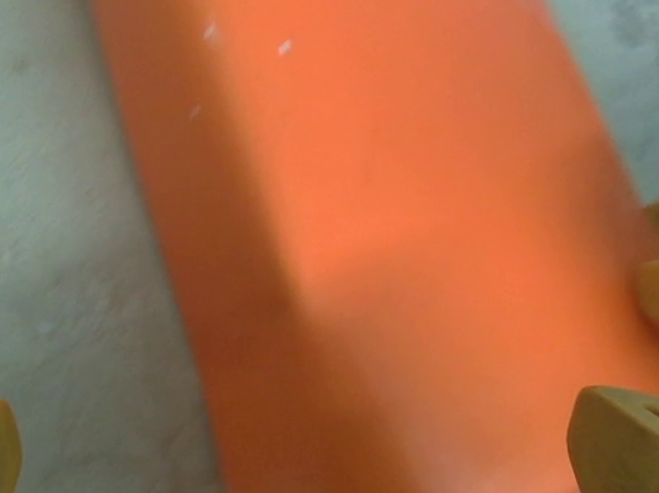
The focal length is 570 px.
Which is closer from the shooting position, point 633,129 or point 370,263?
point 370,263

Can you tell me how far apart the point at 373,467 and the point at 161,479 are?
2.72 inches

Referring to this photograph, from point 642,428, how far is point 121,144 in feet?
0.513

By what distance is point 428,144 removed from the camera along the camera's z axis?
0.147 m

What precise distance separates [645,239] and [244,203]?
13.6 cm

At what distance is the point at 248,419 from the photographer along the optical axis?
0.469 feet

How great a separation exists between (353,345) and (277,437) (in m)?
0.032

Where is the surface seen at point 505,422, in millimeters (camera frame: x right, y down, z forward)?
(40, 40, 134)

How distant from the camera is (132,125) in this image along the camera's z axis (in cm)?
16.6

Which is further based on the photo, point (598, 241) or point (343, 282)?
point (598, 241)

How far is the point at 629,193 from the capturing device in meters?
0.193

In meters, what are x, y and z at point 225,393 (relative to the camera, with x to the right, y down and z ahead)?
(-0.028, 0.039, 0.150)

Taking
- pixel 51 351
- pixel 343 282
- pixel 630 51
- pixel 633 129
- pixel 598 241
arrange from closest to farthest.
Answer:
1. pixel 343 282
2. pixel 51 351
3. pixel 598 241
4. pixel 633 129
5. pixel 630 51

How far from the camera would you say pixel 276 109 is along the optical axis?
0.126 meters

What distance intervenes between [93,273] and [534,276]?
123mm

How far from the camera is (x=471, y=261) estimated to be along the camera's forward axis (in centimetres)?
14.3

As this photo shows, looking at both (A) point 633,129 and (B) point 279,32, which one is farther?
(A) point 633,129

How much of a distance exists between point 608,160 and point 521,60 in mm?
45

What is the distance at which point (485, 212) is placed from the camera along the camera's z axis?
151 millimetres

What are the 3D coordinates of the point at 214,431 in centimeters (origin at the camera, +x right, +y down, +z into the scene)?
(-3.3, 5.3, 16.3)

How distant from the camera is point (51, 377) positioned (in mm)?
146

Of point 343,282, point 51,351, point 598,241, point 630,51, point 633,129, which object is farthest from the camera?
point 630,51

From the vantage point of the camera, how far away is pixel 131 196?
0.569 feet
